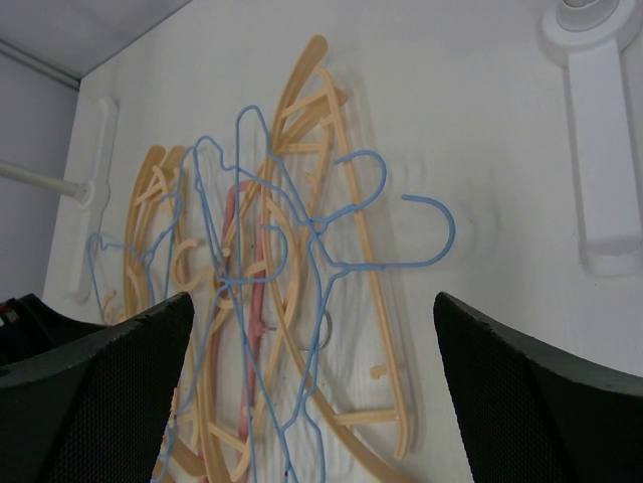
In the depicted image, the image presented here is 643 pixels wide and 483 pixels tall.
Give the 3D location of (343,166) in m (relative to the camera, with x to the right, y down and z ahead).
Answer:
(0.022, -0.079, 0.398)

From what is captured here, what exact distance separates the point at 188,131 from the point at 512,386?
57.4 centimetres

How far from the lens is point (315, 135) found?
428 mm

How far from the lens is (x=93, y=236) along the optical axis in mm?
655

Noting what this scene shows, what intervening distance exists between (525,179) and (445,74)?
127 mm

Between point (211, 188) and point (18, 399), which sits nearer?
point (18, 399)

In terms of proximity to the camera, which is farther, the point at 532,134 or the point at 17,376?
the point at 532,134

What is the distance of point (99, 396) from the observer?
0.281 ft

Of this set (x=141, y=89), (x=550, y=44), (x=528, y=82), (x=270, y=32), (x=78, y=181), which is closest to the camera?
(x=550, y=44)

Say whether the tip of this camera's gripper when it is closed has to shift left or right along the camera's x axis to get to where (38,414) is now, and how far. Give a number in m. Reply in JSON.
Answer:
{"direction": "left", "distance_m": 0.045}

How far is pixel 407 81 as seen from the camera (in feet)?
1.241

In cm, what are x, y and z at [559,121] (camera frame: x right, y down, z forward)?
(18.0, -9.3, 29.4)

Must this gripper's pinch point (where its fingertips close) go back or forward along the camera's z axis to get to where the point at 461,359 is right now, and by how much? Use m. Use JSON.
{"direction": "back", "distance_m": 0.029}

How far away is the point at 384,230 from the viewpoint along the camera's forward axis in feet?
1.175

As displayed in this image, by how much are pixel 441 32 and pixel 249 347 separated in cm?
36.1

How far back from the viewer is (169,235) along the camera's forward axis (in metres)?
0.544

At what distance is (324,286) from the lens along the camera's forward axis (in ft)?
1.256

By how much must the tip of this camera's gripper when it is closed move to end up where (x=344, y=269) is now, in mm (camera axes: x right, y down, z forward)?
(25, 3, 226)

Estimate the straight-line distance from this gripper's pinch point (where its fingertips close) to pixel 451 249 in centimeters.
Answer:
20.4

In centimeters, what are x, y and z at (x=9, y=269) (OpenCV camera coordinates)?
(-60.2, 4.7, 75.1)

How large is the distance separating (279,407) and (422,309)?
0.562 ft

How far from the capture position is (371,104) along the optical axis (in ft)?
1.301

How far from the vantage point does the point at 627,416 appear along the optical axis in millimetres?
57

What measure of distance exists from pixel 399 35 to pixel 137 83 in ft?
1.697

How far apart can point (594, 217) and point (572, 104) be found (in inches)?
3.36

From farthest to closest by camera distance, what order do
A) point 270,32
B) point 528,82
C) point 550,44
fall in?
point 270,32 → point 528,82 → point 550,44
